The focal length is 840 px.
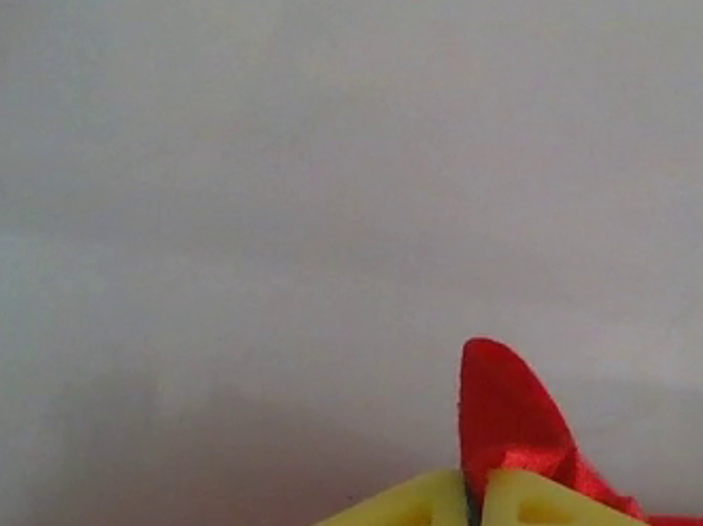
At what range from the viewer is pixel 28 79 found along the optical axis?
0.29 metres

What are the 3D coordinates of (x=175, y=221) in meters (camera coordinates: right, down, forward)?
(-0.060, -0.015, 0.300)

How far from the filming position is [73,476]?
281 millimetres

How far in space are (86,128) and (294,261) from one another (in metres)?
0.08

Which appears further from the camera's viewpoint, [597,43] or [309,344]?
[597,43]

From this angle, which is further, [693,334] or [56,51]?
[693,334]

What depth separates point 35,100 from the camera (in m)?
0.29

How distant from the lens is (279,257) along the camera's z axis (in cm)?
30.8

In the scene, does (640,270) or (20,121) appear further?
(640,270)

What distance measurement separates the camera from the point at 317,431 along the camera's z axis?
303mm

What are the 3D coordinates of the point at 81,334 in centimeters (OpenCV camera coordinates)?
(-8.7, 2.3, 28.8)

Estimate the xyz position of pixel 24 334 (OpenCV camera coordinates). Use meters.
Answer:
(-0.103, 0.022, 0.283)

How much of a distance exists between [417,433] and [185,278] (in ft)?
0.33

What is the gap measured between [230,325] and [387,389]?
6.1cm

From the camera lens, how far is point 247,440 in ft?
0.97

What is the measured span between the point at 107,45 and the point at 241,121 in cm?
5.3

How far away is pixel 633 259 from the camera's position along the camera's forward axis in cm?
34.8

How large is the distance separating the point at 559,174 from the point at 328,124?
0.10m

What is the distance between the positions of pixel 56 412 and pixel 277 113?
12.6cm

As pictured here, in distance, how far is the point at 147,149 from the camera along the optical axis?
30.1 cm

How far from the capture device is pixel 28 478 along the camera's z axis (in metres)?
0.28
